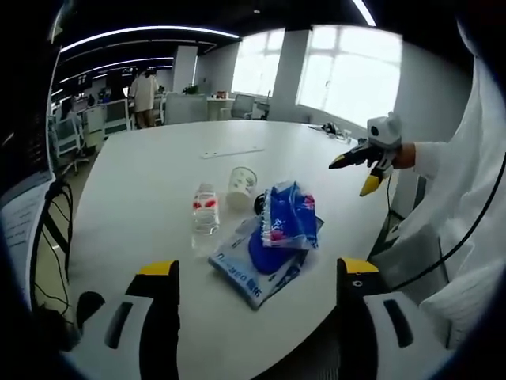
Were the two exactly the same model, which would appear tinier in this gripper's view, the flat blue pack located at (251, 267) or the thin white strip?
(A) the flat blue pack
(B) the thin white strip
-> (B) the thin white strip
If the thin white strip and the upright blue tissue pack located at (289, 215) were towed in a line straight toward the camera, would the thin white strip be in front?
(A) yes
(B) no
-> (B) no
